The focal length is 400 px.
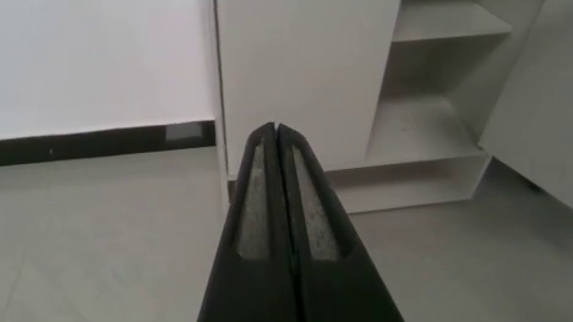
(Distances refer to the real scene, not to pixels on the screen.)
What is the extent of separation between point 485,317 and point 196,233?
1.392 ft

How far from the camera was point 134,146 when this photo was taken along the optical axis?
73.1 cm

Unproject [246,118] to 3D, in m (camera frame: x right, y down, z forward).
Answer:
(-0.052, -0.054, 0.506)

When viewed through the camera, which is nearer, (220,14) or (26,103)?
(220,14)

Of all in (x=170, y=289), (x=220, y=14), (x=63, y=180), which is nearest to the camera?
(x=220, y=14)

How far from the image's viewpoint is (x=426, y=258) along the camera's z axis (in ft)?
2.08

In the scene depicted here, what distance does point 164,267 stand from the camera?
1.906 ft

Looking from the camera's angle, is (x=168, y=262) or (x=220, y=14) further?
(x=168, y=262)

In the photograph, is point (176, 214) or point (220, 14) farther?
point (176, 214)

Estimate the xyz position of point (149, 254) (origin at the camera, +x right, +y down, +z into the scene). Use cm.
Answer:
(-20.8, 14.2, 59.4)

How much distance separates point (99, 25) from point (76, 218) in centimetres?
31.3

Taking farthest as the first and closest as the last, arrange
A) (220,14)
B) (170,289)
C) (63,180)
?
(63,180) → (170,289) → (220,14)

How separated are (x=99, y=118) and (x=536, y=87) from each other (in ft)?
2.17

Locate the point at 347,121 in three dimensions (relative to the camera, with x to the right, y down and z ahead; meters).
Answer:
(0.080, -0.053, 0.555)

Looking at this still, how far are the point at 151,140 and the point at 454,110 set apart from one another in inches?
20.82

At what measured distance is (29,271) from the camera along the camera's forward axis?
1.821 feet

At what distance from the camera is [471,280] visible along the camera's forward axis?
0.61 m

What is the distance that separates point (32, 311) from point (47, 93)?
0.35m

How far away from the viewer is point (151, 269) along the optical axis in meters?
0.58

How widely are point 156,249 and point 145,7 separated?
0.37 m

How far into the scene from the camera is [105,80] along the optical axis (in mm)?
648

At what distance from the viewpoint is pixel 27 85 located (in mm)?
620

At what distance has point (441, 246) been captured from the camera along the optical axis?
652mm
